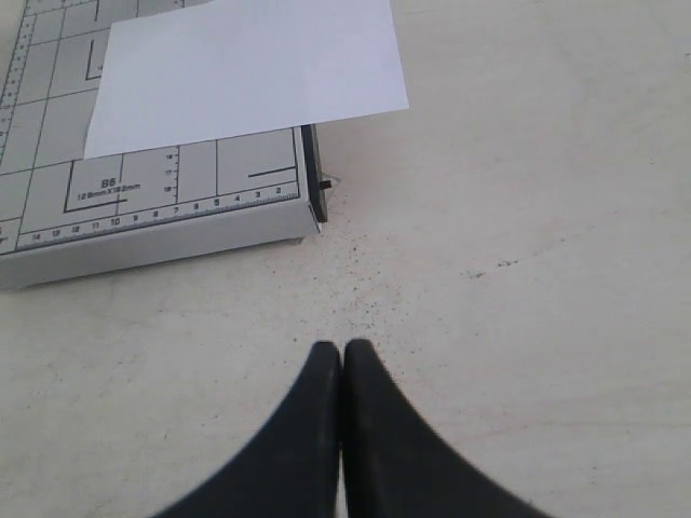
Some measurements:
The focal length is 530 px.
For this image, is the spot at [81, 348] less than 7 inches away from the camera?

no

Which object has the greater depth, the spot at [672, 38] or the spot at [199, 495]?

spot at [672, 38]

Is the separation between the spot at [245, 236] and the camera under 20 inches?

yes

